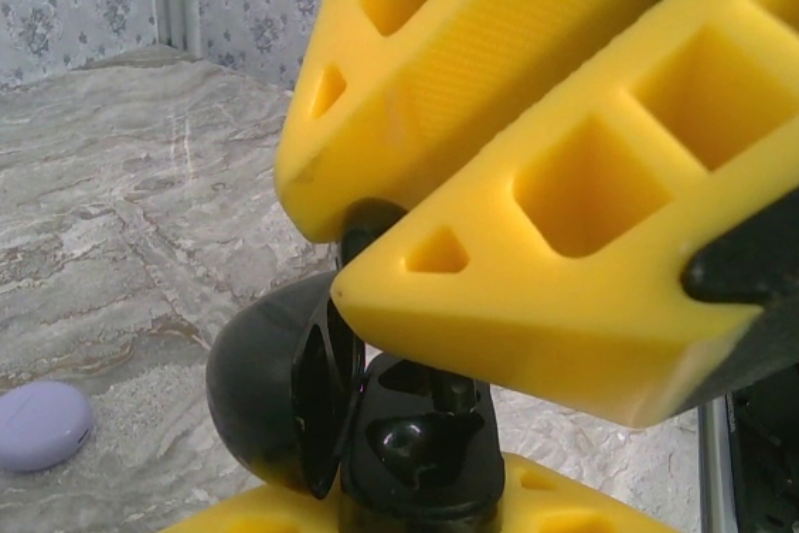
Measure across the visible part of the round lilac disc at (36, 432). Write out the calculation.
Physical size ≈ 4.7 cm
Endpoints: (36, 382), (36, 471)
Size in the image = 471 − 382 = 89 px
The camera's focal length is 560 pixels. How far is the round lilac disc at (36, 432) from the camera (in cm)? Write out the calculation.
Depth = focal length × physical size ÷ size in the image = 560 × 4.7 ÷ 89 = 29.6 cm
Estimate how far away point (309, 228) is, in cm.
7.2
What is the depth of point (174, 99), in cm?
61.5
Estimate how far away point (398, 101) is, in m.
0.06
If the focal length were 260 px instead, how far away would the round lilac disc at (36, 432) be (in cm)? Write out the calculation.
Depth = focal length × physical size ÷ size in the image = 260 × 4.7 ÷ 89 = 13.7 cm
